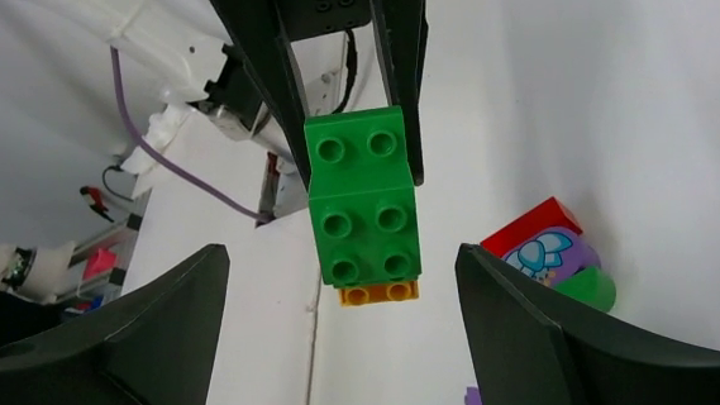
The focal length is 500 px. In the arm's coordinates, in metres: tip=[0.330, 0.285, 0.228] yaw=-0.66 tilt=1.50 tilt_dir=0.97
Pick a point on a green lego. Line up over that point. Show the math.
Green lego: at (362, 189)
Where the gripper would land: (349, 262)
Gap right in the picture ≈ 0.014 m
Gap up in the picture ≈ 0.015 m
Picture right, in the arm's axes = (cos(yaw), sin(yaw)) = (cos(-0.66), sin(-0.66)) = (0.790, -0.613)
Picture up, in the arm's axes = (-sin(yaw), cos(yaw)) = (0.613, 0.790)
Move = gap right * picture right + gap up * picture up = 0.014 * (0.790, -0.613) + 0.015 * (0.613, 0.790) = (0.020, 0.003) m
New position = tip + move = (0.330, 0.285) + (0.020, 0.003) = (0.350, 0.288) m
Distance to move = sqrt(0.020^2 + 0.003^2) = 0.02022 m
Lined up to begin with (within 0.02 m)? 0.02022 >= 0.02, so no
